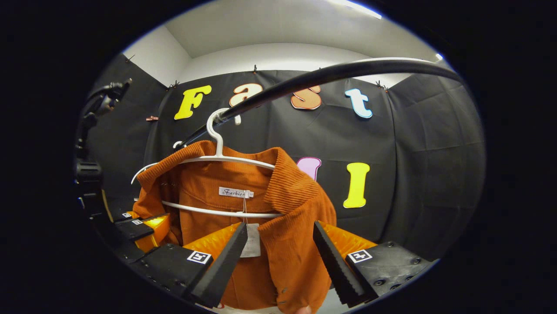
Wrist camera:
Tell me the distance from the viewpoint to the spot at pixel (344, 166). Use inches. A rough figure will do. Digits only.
28
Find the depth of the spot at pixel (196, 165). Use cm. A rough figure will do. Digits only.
20
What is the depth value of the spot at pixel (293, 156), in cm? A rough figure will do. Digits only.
73
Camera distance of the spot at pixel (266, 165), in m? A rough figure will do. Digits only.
0.21
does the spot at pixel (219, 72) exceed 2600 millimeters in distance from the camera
No
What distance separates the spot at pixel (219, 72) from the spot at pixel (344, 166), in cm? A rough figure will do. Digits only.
150
